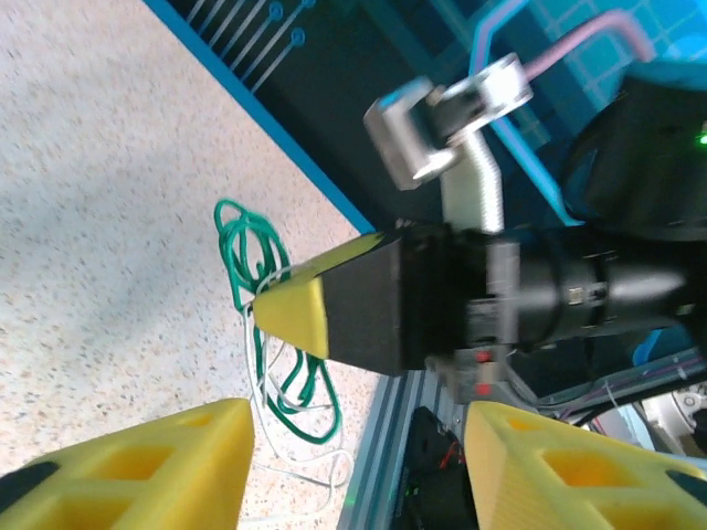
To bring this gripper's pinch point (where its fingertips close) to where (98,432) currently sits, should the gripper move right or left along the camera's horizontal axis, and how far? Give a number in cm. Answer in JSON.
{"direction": "left", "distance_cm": 14.8}

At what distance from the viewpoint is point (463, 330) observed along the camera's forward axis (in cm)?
16.3

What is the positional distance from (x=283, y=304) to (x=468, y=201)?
91 mm

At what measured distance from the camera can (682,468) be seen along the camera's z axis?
6.4 cm

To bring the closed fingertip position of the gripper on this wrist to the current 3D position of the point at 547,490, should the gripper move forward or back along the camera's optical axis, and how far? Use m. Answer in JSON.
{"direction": "back", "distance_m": 0.035}

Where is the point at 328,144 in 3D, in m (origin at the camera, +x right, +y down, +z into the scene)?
(-0.032, -0.158, 0.564)

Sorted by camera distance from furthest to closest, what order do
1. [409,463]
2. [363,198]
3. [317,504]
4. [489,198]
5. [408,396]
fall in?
[363,198] → [408,396] → [409,463] → [317,504] → [489,198]

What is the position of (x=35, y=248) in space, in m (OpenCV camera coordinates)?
(-0.202, -0.010, 0.270)

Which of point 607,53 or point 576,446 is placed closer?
point 576,446

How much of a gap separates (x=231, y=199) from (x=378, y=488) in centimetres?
30.0

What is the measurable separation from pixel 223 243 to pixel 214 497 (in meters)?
0.12

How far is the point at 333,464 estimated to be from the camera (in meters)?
0.35

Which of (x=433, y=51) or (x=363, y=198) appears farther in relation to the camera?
(x=363, y=198)

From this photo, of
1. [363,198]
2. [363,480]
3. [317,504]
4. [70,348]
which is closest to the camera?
[70,348]

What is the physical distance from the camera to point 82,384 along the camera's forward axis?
252 mm

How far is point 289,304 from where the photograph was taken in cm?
18.1

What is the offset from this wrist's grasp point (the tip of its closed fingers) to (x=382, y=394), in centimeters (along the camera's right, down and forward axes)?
(2.9, 9.9, 34.6)

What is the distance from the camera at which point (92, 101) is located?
35.6cm

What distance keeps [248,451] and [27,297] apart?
23.6 centimetres

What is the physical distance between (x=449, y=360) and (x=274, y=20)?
48.1 centimetres

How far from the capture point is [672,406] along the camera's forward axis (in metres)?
1.04

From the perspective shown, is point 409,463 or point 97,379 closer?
point 97,379

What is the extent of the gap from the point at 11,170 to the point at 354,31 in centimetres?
36.5

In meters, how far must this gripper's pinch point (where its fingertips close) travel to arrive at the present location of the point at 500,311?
0.09

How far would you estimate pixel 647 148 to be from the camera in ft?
0.53

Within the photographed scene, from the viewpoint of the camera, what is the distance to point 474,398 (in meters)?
0.17

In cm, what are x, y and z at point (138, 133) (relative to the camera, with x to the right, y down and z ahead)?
(-18.9, -11.6, 37.6)
